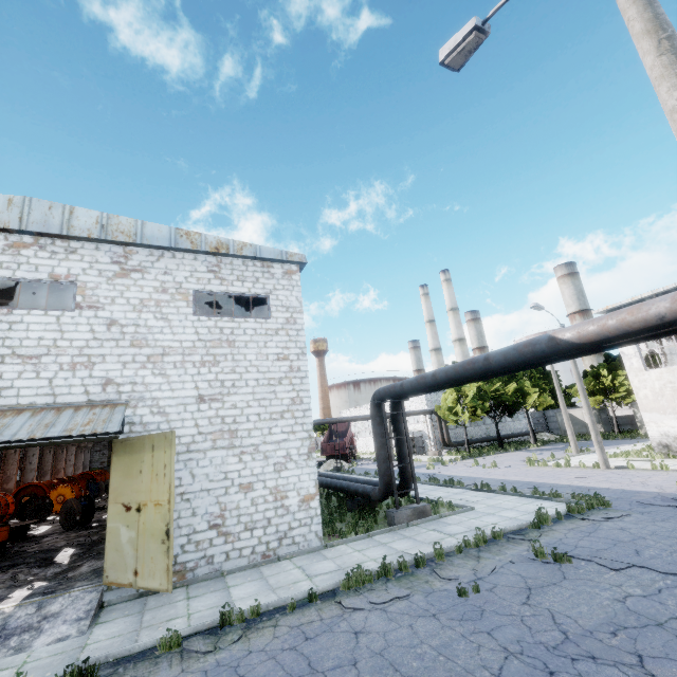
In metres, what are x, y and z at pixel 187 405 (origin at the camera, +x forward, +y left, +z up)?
(11.52, 5.13, -2.29)

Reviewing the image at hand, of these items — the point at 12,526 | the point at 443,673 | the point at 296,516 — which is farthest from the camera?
the point at 12,526

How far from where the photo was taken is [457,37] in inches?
233

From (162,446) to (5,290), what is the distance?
11.4 meters

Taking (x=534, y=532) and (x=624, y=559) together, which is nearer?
(x=624, y=559)

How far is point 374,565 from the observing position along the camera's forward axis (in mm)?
9609

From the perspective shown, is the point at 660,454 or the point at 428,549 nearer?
the point at 428,549

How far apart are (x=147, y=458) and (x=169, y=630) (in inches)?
167

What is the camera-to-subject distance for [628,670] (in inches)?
190

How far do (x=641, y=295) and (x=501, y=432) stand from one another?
2951 centimetres

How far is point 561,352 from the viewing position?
295 inches

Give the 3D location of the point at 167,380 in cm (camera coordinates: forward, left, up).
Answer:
(1149, 580, -142)

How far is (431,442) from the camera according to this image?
41812 millimetres

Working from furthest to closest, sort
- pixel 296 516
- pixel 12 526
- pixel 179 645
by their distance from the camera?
pixel 12 526, pixel 296 516, pixel 179 645

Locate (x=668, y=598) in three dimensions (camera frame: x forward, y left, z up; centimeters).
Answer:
(645, -627, -494)

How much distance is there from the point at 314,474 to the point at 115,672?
7231 millimetres

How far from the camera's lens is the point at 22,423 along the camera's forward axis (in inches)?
352

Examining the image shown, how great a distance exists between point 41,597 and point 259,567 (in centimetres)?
564

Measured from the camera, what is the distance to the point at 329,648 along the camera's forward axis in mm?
6082

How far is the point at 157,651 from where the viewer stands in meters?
6.63

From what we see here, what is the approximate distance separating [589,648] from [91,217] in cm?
1676

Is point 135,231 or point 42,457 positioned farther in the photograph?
point 42,457

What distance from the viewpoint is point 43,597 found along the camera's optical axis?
353 inches
